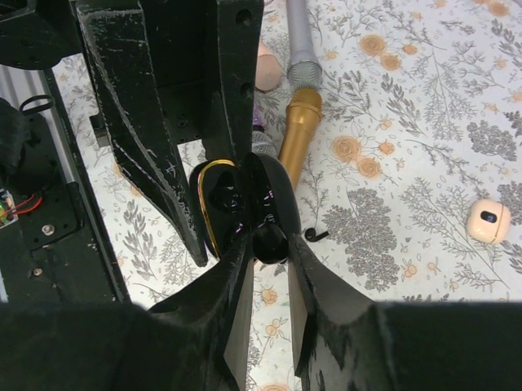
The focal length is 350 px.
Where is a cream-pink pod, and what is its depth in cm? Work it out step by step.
Pixel: (267, 72)
Endpoints: (267, 91), (270, 49)
Size in pixels = √((270 - 267)² + (91 - 49)²) = 42 px
Actual size ≈ 5.5 cm
Depth = focal length × actual size / size in pixels = 350 × 5.5 / 42 = 45.8 cm
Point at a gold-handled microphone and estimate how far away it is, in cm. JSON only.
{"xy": [303, 110], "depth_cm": 45.9}
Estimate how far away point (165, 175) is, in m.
0.160
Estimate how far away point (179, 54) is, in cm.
16.4
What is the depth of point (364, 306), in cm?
7.5
